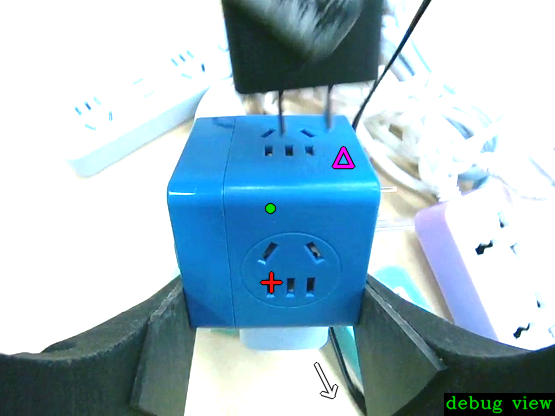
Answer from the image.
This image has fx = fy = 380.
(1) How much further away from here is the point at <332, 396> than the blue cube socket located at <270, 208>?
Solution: 11 cm
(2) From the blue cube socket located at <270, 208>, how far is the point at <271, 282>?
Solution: 3 cm
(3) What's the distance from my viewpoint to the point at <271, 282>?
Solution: 12 cm
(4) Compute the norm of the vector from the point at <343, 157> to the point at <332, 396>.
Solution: 16 cm
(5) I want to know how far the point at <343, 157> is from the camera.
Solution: 11 cm
